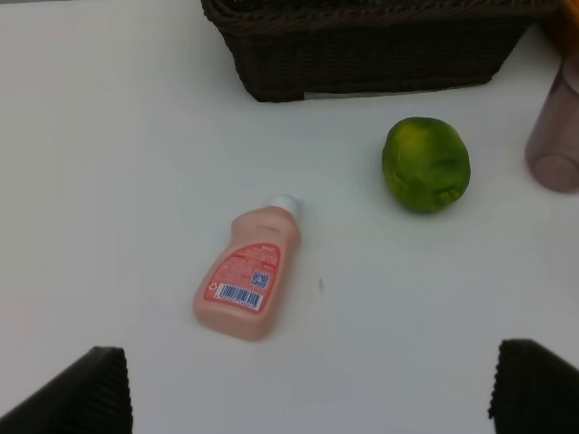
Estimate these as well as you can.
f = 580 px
How far away from the viewer does point (516, 120) sit in cm? Answer in a sentence.
=> It's 51.4 cm away.
How far away from the viewer does point (267, 183) sit in cm? Answer in a sentence.
=> It's 47.0 cm away.
How far away from the viewer does point (144, 44) sit in cm? Answer in a sentence.
=> It's 57.9 cm away.
How far away from the viewer does point (377, 94) sit in cm? Answer in a sentence.
=> It's 53.3 cm away.
How far away from the viewer does point (127, 226) sit in cm? Answer in a sentence.
=> It's 44.1 cm away.
How far away from the viewer does point (522, 122) sit in cm? Answer in a sentence.
=> It's 51.3 cm away.
please estimate depth for point (69, 214)
Measure in cm. Answer in a sentence.
=> It's about 44.8 cm away.
